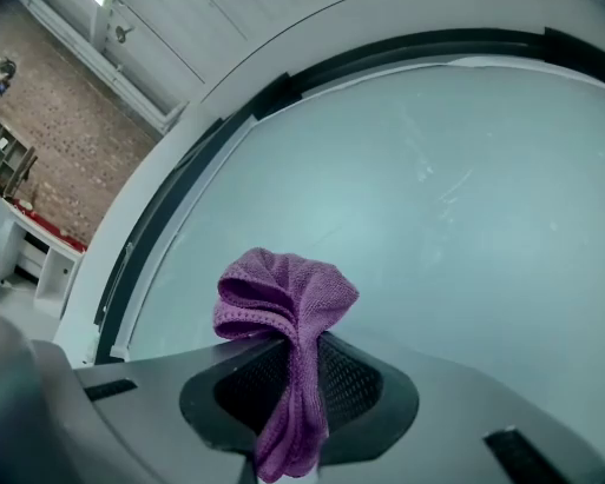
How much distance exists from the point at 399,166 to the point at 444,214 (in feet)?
0.349

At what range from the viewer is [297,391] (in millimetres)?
90

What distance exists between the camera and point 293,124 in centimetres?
55.5

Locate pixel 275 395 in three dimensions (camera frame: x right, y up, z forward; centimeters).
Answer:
(-1.6, -8.7, 8.1)

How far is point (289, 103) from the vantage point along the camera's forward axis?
1028 millimetres

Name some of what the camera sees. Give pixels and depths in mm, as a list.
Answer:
- cloth [287,303]: 101 mm

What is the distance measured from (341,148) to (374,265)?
258 millimetres

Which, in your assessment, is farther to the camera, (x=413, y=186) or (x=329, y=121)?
(x=329, y=121)

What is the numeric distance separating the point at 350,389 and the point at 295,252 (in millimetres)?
202

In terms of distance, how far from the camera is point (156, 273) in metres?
0.566

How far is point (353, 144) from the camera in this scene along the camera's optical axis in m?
0.320

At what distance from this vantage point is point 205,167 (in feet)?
2.296

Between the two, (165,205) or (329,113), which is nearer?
(329,113)

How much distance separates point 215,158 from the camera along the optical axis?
2.382 ft

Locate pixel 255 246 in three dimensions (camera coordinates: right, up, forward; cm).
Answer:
(-8.5, -0.8, 31.4)

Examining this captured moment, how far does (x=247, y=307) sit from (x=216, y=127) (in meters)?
2.017

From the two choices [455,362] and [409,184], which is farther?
[409,184]

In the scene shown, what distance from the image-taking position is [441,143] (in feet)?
0.699
